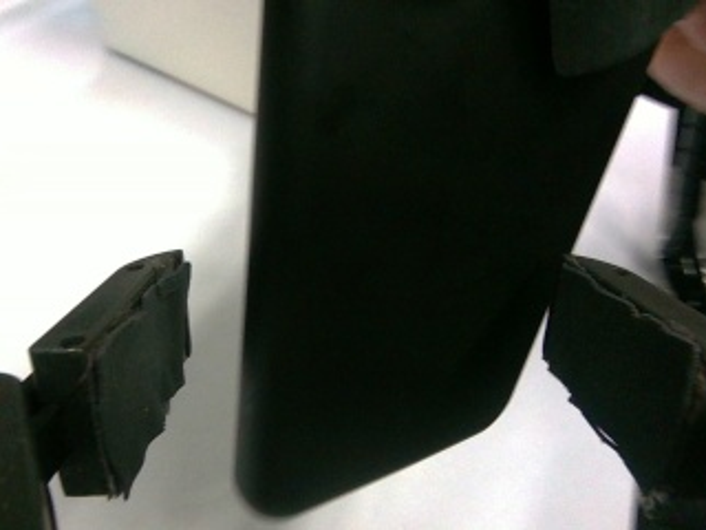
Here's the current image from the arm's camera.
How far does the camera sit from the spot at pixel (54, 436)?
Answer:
6.0 cm
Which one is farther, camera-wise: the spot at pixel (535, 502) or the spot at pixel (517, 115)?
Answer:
the spot at pixel (535, 502)
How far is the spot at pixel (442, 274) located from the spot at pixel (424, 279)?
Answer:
0.4 cm
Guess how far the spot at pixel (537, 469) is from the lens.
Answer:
21.8 cm
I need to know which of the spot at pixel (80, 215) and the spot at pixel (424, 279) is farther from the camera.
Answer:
the spot at pixel (80, 215)
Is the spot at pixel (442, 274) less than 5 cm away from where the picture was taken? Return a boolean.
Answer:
false
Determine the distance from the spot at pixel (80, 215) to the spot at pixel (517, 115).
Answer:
23.7 cm
